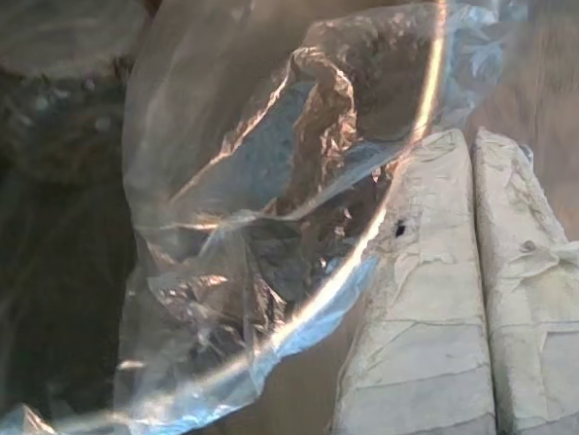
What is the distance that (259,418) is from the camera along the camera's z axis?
61.4 cm

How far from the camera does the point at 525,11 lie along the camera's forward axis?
0.401 metres

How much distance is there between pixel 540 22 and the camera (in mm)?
403

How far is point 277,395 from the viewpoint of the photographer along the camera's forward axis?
0.602 m
